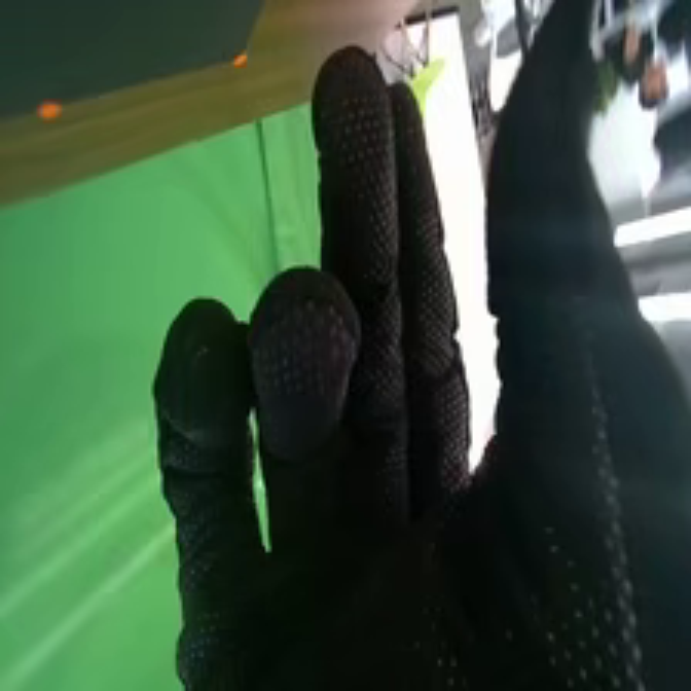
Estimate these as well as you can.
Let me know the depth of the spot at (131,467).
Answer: 101.8 cm
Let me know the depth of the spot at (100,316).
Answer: 96.7 cm
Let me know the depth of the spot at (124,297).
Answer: 99.8 cm
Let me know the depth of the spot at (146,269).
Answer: 102.6 cm
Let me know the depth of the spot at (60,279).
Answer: 91.6 cm
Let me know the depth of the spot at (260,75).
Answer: 39.4 cm
